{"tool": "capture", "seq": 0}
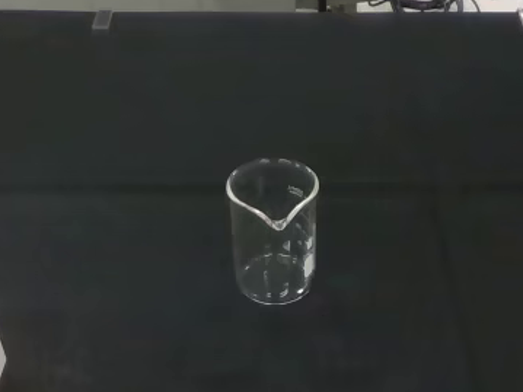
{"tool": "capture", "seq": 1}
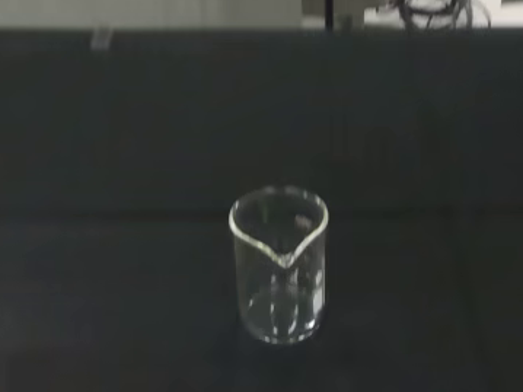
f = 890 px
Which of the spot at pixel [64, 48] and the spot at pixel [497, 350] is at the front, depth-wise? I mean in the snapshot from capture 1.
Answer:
the spot at pixel [497, 350]
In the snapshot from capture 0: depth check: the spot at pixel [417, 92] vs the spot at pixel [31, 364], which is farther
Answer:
the spot at pixel [417, 92]
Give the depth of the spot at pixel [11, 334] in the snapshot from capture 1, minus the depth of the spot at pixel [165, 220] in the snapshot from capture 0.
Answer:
-11.2 centimetres
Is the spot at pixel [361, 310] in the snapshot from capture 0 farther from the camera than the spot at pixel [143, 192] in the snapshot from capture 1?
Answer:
no
